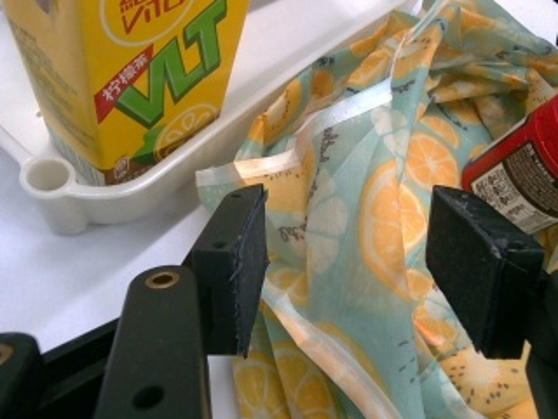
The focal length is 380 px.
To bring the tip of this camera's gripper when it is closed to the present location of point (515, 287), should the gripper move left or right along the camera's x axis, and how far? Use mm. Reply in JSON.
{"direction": "right", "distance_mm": 26}

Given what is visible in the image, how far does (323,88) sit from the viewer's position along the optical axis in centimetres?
21.9

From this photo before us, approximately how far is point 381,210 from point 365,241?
0.036 ft

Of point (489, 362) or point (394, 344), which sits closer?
point (394, 344)

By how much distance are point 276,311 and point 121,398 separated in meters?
0.07

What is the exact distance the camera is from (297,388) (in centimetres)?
13.7

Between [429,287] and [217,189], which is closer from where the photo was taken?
[217,189]

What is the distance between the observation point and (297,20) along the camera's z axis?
26.9 cm

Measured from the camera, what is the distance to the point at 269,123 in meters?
0.18

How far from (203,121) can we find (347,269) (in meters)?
0.11

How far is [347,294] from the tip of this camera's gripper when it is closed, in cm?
2.3

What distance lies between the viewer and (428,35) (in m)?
0.17

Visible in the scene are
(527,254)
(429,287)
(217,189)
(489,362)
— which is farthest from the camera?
(429,287)

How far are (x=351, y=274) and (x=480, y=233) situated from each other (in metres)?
0.04

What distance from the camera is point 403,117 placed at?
0.483 feet

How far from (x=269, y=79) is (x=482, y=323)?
199mm

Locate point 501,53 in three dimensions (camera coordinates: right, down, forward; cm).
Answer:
(15.5, -10.9, 25.0)

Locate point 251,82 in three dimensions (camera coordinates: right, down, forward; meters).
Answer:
(-0.016, -0.077, 0.231)

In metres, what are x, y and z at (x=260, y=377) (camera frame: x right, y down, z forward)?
(-0.007, 0.065, 0.148)

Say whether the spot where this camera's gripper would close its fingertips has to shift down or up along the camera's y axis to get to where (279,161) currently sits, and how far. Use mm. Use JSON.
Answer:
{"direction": "up", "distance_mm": 21}

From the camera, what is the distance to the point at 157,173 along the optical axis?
14.9 cm

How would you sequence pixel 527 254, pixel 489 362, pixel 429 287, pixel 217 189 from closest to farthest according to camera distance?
pixel 527 254 → pixel 489 362 → pixel 217 189 → pixel 429 287

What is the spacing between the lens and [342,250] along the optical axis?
11.4 centimetres

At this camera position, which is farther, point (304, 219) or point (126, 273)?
point (126, 273)

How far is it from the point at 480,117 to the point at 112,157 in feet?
0.86

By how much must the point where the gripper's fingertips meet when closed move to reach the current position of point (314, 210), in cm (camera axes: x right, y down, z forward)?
(-0.7, -0.2, 1.4)

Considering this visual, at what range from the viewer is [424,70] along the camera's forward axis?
0.16m
